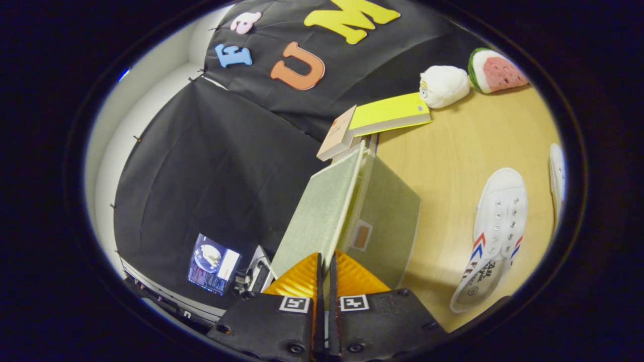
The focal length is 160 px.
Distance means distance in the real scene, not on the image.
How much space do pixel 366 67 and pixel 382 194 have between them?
0.636 metres

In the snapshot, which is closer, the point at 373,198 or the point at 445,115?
the point at 373,198

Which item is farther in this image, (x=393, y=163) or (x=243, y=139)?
(x=243, y=139)

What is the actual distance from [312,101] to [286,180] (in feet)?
1.899

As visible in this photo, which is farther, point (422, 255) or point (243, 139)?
point (243, 139)

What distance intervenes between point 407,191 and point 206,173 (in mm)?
1081

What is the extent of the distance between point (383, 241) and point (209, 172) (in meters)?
1.060

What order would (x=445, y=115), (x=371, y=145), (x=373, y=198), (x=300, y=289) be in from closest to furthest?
(x=300, y=289) → (x=373, y=198) → (x=445, y=115) → (x=371, y=145)

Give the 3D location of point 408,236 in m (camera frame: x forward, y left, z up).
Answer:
(0.243, -0.142, -0.102)

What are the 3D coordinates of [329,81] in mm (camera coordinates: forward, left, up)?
(622, -12, 571)

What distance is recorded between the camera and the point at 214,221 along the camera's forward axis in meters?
0.834

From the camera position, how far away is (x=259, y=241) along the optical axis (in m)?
0.947

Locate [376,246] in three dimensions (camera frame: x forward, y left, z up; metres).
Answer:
(0.188, -0.064, -0.091)

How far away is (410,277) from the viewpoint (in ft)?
0.677

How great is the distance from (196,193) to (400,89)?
4.232 feet

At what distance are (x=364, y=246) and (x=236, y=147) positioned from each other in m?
1.018

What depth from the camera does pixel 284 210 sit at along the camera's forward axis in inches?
39.96

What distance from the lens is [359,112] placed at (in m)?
0.529

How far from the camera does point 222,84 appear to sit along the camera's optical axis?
0.801 m

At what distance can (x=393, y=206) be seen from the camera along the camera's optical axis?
8.82 inches

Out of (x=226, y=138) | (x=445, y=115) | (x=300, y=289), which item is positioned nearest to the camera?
(x=300, y=289)

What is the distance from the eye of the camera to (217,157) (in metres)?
0.855

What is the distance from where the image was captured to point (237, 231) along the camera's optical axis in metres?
0.897
